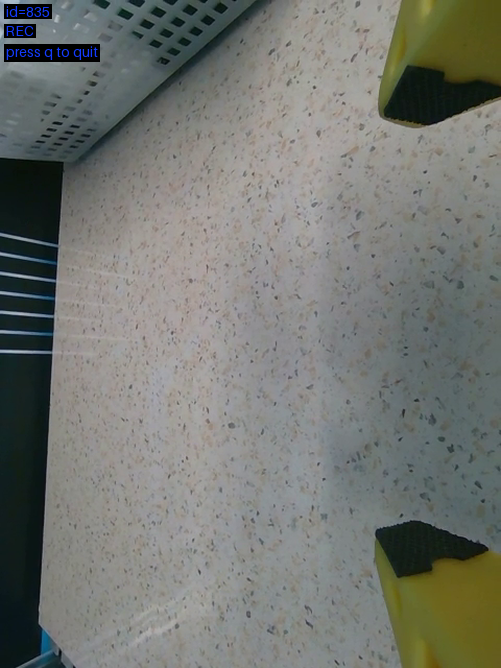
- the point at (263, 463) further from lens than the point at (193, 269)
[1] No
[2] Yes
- 1
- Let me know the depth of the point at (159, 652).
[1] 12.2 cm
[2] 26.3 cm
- 2
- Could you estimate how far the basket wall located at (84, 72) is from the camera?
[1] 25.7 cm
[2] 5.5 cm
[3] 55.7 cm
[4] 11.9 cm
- 1
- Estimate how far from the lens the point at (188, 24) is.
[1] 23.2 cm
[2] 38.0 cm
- 1
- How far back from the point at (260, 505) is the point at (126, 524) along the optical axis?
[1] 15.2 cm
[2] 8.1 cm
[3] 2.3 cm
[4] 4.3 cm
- 2
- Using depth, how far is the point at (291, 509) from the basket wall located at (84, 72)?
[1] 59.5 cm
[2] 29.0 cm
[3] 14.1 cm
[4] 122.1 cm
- 2
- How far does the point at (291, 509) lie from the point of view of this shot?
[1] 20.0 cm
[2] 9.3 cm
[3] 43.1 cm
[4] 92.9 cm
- 1
